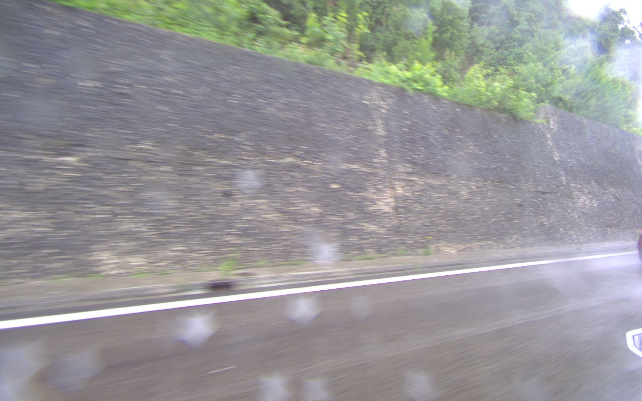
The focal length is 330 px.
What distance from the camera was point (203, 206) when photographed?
22.1ft

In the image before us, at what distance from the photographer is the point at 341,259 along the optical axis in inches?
311

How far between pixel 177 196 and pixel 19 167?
2456 millimetres

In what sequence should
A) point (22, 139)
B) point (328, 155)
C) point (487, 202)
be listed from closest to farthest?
point (22, 139) → point (328, 155) → point (487, 202)

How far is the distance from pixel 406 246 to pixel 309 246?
292cm

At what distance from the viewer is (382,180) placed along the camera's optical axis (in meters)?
9.22

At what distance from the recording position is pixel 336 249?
7.87m

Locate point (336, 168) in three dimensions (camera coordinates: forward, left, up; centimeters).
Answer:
(860, -34, 86)

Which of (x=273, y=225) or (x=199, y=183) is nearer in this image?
(x=199, y=183)

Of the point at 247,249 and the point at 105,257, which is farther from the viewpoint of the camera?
the point at 247,249

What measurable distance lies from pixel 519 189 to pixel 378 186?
267 inches

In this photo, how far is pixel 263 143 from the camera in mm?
7730

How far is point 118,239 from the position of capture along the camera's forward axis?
19.4 ft

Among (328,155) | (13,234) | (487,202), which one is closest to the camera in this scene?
(13,234)

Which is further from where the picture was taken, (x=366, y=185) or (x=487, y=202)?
(x=487, y=202)

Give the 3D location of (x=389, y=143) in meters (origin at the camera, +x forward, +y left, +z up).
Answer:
(9.79, -1.95, 1.71)

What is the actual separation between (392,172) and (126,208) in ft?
21.9

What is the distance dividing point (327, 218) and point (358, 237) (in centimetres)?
100

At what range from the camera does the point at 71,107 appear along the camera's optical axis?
6.11m

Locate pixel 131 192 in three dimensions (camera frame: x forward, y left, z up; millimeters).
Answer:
(6184, 3611, 186)

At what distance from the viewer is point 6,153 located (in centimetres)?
549

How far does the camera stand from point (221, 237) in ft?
22.1

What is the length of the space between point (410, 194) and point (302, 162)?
3.54m
